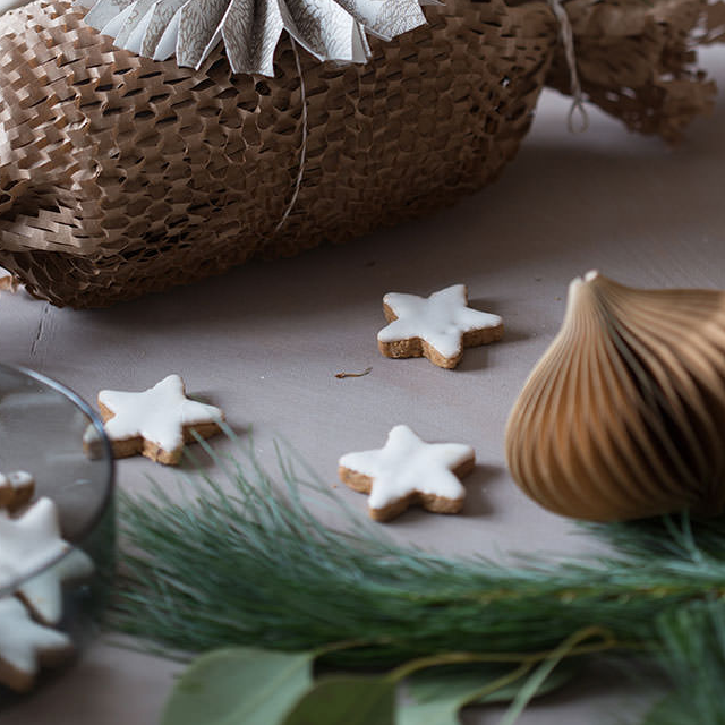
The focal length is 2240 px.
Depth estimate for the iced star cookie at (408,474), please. The depth is 60.4 centimetres.
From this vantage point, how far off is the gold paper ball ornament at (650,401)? Approximately 56.5 centimetres.
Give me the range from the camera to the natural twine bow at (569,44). 70.0 centimetres, roughly.
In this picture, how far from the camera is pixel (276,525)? Maybe 58.6 centimetres.
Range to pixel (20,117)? The camera is 63.2 centimetres from pixel (20,117).
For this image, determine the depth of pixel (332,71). It's about 64.8 centimetres away.
